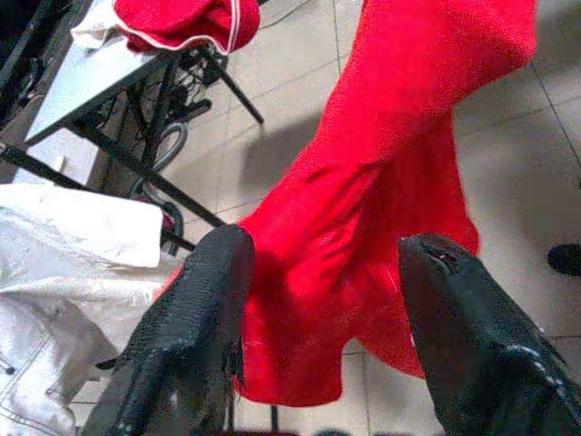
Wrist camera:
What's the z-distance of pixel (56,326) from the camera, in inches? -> 20.0 inches.
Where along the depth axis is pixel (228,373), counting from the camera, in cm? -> 7.0 centimeters.
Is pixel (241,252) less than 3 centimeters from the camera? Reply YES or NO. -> NO.
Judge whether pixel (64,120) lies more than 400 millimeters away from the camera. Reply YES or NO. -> YES.
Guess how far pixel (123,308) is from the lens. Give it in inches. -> 22.5 inches.
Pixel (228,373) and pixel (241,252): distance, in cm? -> 2.6 centimeters.
